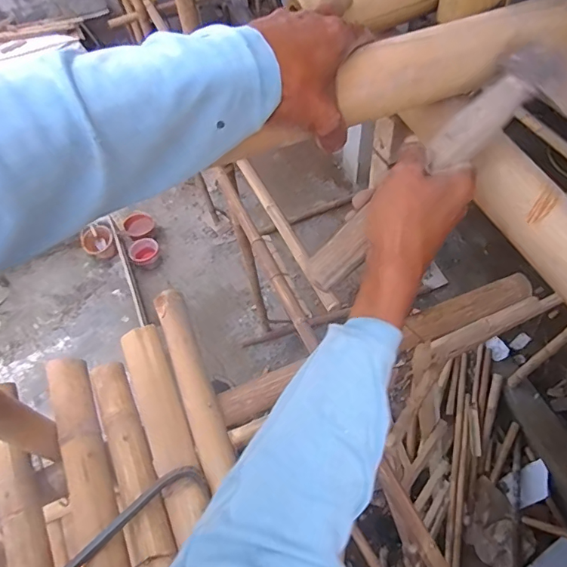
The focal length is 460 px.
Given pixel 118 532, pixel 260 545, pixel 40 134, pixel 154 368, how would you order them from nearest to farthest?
1. pixel 40 134
2. pixel 260 545
3. pixel 118 532
4. pixel 154 368

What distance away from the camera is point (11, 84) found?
26.5 centimetres

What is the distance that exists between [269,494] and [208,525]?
0.051m

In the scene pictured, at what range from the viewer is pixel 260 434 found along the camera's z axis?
35.0 centimetres

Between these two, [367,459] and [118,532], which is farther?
[118,532]

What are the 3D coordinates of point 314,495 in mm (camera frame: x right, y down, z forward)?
(21, 140, 300)

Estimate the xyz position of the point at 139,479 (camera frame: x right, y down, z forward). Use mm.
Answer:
(-219, 303, 729)

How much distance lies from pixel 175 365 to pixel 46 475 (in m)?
0.278

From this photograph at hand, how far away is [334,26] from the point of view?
0.331m

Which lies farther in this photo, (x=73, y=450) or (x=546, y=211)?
(x=73, y=450)

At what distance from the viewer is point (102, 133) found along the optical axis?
28.1 centimetres

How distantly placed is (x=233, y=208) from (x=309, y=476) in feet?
6.101

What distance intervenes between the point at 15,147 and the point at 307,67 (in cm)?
18.4

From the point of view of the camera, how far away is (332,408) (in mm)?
315

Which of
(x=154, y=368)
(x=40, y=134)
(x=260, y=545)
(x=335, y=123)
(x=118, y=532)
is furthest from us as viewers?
(x=154, y=368)

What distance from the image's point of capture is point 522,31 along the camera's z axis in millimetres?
373

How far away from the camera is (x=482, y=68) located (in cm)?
38.8

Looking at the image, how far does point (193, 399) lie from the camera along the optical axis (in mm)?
797

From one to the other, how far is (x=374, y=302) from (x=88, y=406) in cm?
64.7

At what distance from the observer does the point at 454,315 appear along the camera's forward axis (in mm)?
881

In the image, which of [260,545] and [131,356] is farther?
[131,356]

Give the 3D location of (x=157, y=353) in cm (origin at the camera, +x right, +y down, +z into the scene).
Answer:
(-22.2, 12.6, 84.4)
